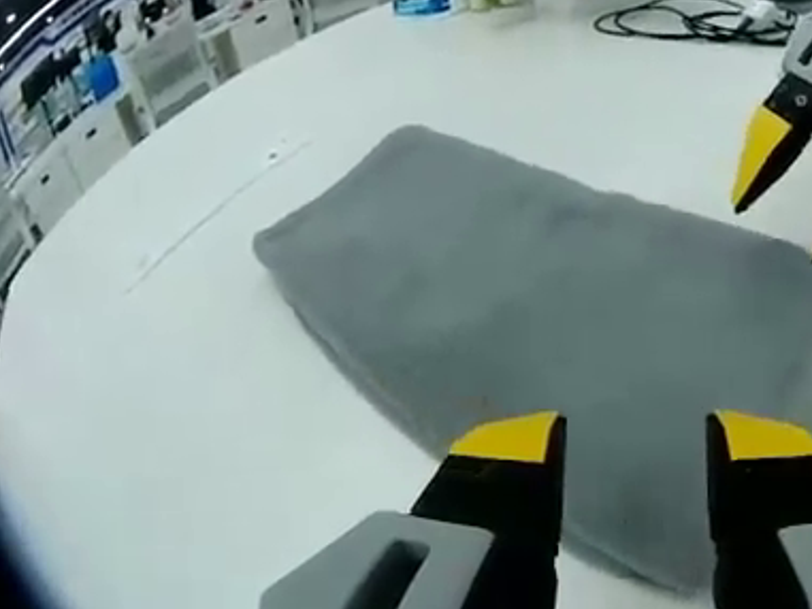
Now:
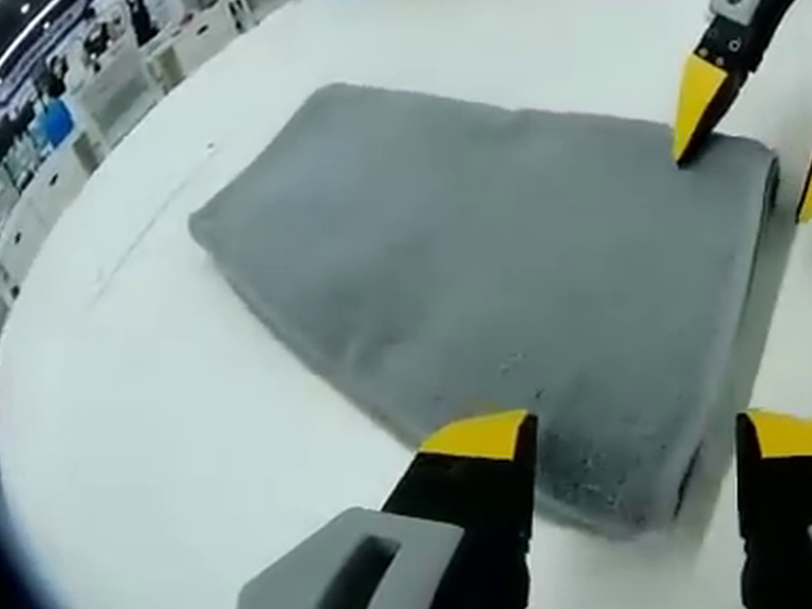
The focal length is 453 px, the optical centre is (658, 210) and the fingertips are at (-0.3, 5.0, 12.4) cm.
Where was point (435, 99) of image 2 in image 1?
[513, 162]
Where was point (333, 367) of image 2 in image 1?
[390, 401]
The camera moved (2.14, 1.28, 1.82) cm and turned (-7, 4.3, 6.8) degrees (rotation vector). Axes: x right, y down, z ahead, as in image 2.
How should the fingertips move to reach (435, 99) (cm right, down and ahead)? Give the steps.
Same point in image 1: (513, 162)
Lens distortion: too large to triangulate
Depth by eye ≈ 27.8 cm
Right of the camera ≈ -15.3 cm
Down from the camera ≈ -7.7 cm
Offset = (right, down, depth) - fingertips = (-15.3, -7.7, 27.8) - (-0.3, 5.0, 12.4) = (-15.0, -12.7, 15.4) cm
Is that point where the fingertips would close? no
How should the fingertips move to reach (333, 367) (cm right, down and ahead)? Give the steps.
Same point in image 1: (390, 401)
Lens distortion: too large to triangulate
Depth by eye ≈ 14.9 cm
Right of the camera ≈ -14.0 cm
Down from the camera ≈ 6.8 cm
Offset = (right, down, depth) - fingertips = (-14.0, 6.8, 14.9) - (-0.3, 5.0, 12.4) = (-13.7, 1.8, 2.5) cm
Is that point where the fingertips would close? no
